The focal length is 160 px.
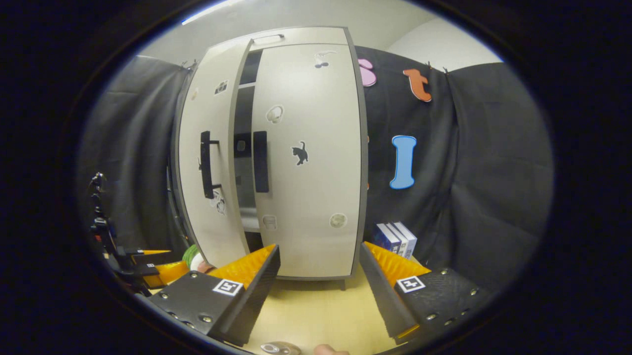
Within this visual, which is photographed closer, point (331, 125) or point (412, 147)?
point (331, 125)

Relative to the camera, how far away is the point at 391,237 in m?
0.42

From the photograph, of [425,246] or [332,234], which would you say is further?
[425,246]

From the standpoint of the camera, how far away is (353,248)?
375 mm

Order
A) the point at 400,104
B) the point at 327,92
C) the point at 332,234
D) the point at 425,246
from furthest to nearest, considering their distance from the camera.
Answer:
the point at 425,246
the point at 400,104
the point at 332,234
the point at 327,92

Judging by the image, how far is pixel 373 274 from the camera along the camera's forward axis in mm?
98

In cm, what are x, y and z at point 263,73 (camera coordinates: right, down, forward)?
(-14.2, -32.1, 32.1)

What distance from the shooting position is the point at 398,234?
17.17 inches

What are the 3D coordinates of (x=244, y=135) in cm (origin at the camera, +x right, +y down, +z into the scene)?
(-29.9, -19.9, 58.8)

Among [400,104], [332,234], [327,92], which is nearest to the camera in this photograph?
[327,92]

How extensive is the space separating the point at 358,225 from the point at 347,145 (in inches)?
8.61

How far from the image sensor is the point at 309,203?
0.36 metres

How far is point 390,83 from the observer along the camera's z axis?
0.65m

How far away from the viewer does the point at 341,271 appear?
392mm

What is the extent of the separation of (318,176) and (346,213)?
4.74 inches

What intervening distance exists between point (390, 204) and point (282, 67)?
818 millimetres

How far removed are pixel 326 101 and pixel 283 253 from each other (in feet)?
1.51

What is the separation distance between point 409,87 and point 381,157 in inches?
20.93

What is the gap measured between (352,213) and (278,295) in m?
0.46

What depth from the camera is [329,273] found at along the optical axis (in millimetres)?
395

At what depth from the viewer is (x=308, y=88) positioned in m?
0.32

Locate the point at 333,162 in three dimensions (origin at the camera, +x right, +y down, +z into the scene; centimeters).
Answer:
(3.8, -3.7, 34.5)

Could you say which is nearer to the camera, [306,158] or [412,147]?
[306,158]
